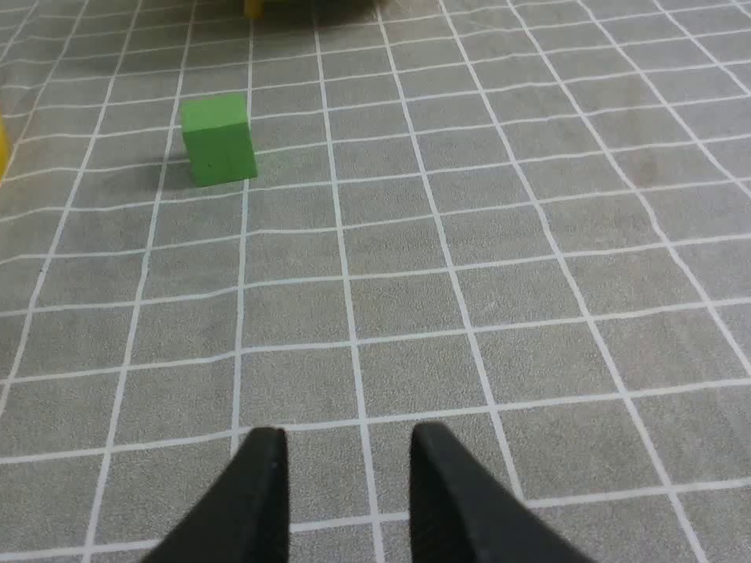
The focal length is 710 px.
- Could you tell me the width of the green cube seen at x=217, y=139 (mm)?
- about 36 mm
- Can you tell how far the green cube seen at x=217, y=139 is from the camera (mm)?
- about 385 mm
